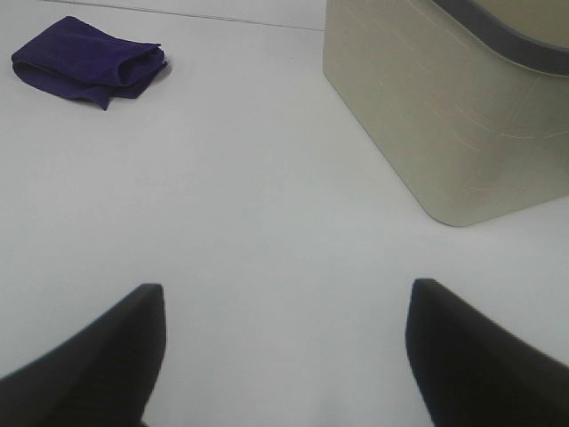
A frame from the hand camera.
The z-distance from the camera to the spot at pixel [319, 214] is 18 inches.
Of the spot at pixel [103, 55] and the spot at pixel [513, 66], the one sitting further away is the spot at pixel [103, 55].
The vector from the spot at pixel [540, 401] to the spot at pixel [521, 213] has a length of 17 inches.
